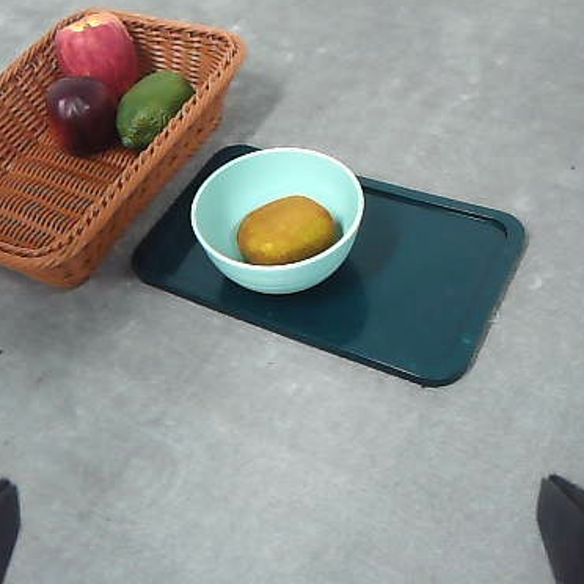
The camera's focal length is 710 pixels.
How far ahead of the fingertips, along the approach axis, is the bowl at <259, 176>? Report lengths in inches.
about 16.9 in

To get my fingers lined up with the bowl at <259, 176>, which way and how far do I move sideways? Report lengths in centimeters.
left: 1.4 cm

